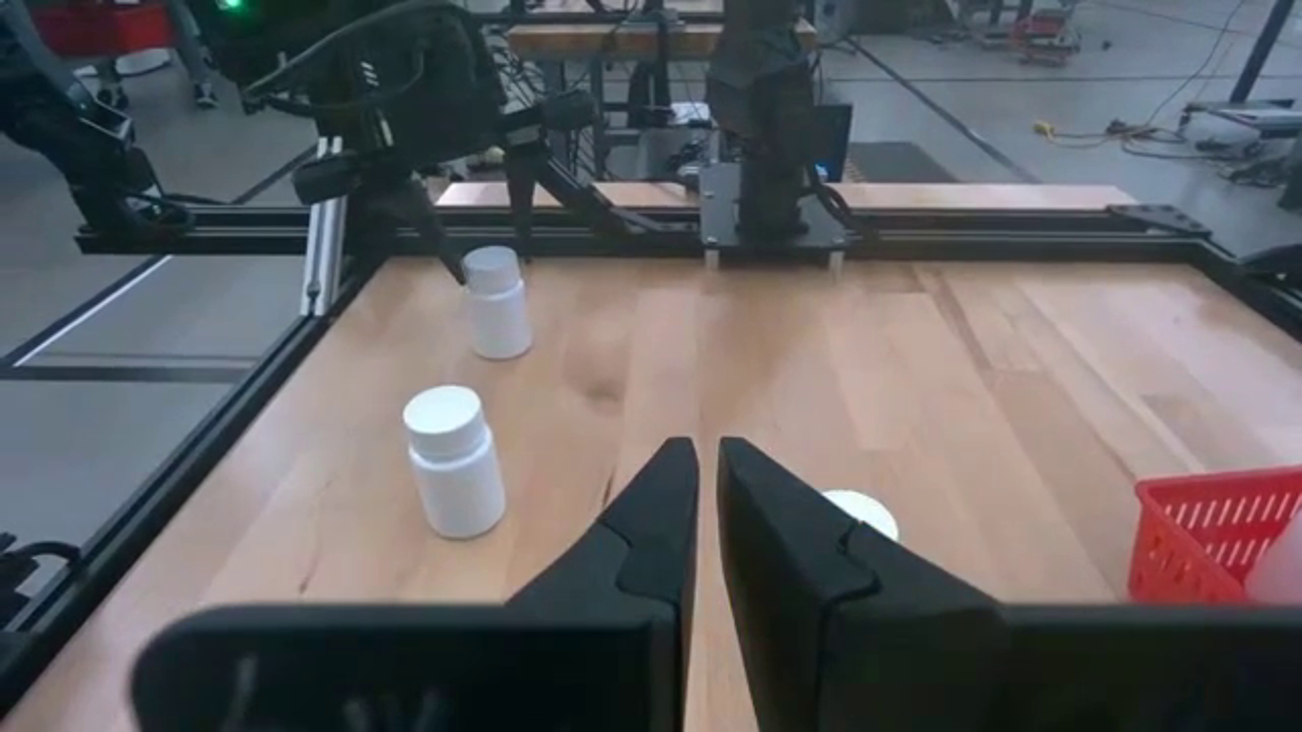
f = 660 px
The white cap near column 444, row 423 has a depth from the camera of 0.300 m.
The span of the white cap near column 444, row 423 from edge to edge is 0.034 m.
